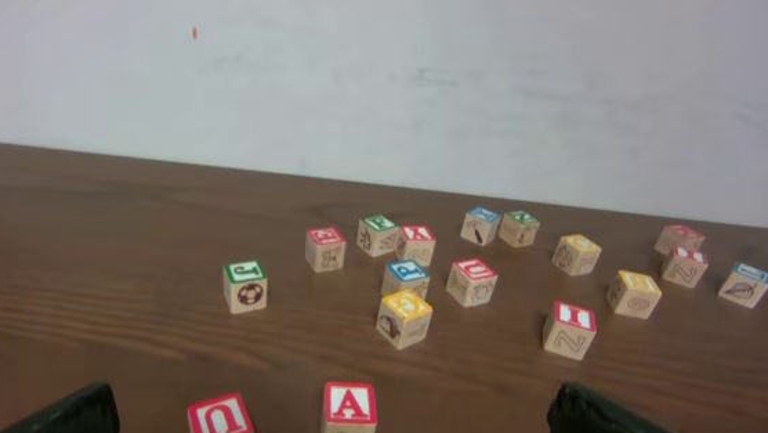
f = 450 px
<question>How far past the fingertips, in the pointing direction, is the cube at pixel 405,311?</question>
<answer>Roughly 216 mm.</answer>
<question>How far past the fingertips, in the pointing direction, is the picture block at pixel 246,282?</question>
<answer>Roughly 237 mm.</answer>
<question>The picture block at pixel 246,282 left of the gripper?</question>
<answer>Yes.</answer>
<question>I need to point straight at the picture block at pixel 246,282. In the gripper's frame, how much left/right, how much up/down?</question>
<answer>Left: 67 mm, then down: 108 mm.</answer>
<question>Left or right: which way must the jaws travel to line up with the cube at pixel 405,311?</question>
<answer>Right.</answer>
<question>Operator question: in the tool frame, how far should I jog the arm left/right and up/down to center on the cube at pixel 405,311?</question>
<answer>Right: 57 mm, then down: 121 mm.</answer>
